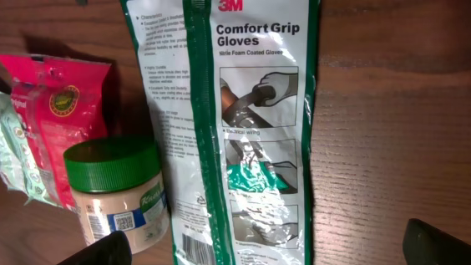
Prompt: How far left/right must the TCP travel to sit in line with the jar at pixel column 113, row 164?
[1] right by 10.1 centimeters
[2] left by 10.1 centimeters
Response: [2] left by 10.1 centimeters

Prompt: How far left/right must the TCP travel to sit in line with the red snack pouch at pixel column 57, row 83?
[1] right by 17.4 centimeters
[2] left by 17.4 centimeters
Response: [2] left by 17.4 centimeters

Prompt: tcp to the red snack pouch along the approach axis, how far
[1] 15.8 centimeters
[2] 6.1 centimeters
[3] 25.6 centimeters
[4] 9.8 centimeters
Response: [1] 15.8 centimeters

Prompt: In the wrist-mounted camera's picture, how far above or below the tool's aim does the red snack pouch appear?
[1] down by 2.7 centimeters
[2] up by 2.7 centimeters
Response: [2] up by 2.7 centimeters

